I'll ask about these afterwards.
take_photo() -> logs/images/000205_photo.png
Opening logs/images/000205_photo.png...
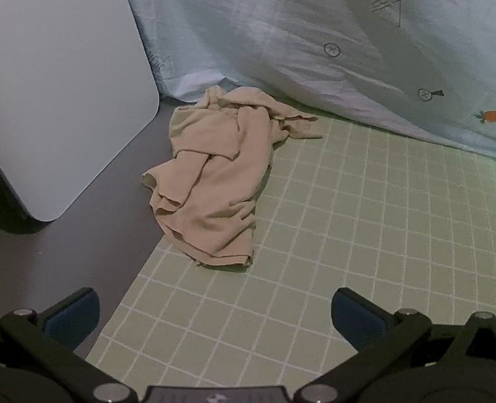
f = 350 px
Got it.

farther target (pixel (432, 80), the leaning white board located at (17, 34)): pixel (432, 80)
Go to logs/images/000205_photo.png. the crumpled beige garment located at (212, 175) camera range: 0.51 m
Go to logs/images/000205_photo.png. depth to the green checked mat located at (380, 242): 0.45 m
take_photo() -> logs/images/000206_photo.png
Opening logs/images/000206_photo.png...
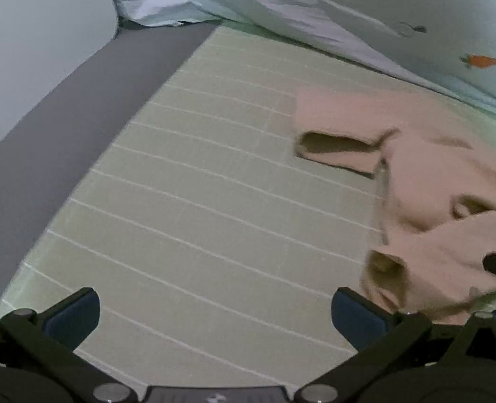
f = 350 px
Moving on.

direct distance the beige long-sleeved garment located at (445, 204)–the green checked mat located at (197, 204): 0.30 m
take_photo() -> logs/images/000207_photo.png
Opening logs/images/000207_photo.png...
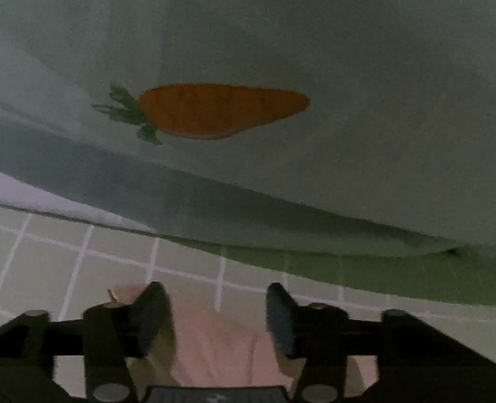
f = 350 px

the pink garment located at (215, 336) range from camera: 0.16 m
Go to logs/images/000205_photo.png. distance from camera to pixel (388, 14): 0.50 m
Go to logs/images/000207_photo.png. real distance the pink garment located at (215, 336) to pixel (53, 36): 0.15 m
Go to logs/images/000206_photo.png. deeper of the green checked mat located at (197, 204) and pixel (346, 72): pixel (346, 72)
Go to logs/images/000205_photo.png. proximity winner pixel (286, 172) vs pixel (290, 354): pixel (290, 354)
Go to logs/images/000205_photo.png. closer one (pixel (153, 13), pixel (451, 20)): pixel (451, 20)
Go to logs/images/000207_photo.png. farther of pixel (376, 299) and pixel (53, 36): pixel (376, 299)
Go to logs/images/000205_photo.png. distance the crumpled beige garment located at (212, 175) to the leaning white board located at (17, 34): 0.35 m
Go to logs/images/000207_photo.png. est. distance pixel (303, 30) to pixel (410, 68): 0.04 m
